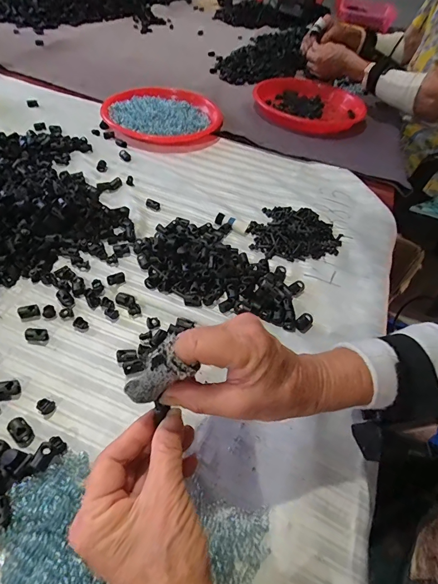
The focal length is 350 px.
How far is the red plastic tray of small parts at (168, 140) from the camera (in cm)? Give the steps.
Opposite edges: (101, 118), (223, 118)
True span ≈ 23.1 cm
Span in pixels = 223 - 101 = 122 px
Distance = focal length * true span / span in pixels = 350 * 23.1 / 122 = 66.3 cm
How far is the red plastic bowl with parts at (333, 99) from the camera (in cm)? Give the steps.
Opposite edges: (252, 93), (365, 119)
True span ≈ 24.0 cm
Span in pixels = sqrt((365 - 252)^2 + (119 - 93)^2) = 116 px
Distance = focal length * true span / span in pixels = 350 * 24.0 / 116 = 72.4 cm
